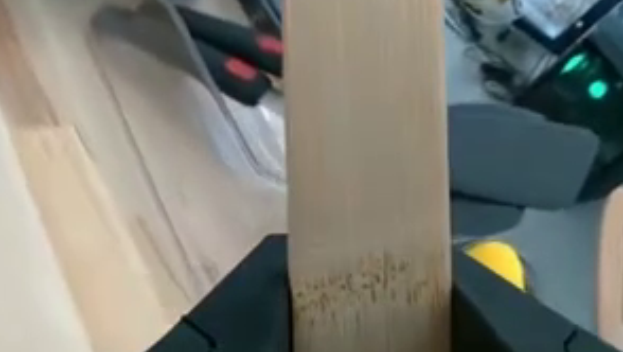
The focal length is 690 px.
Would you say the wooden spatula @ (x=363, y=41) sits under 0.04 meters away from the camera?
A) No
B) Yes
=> A
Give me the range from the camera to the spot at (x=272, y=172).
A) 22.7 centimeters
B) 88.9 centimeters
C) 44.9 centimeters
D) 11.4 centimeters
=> C
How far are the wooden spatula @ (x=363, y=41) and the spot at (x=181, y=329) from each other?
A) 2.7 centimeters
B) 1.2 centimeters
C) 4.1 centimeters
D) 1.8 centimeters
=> C
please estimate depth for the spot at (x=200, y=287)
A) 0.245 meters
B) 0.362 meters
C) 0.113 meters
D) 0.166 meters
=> B
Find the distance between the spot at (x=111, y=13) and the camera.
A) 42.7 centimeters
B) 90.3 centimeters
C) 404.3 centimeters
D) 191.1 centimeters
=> A
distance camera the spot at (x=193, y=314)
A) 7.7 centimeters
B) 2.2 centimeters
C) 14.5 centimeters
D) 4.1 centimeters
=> A
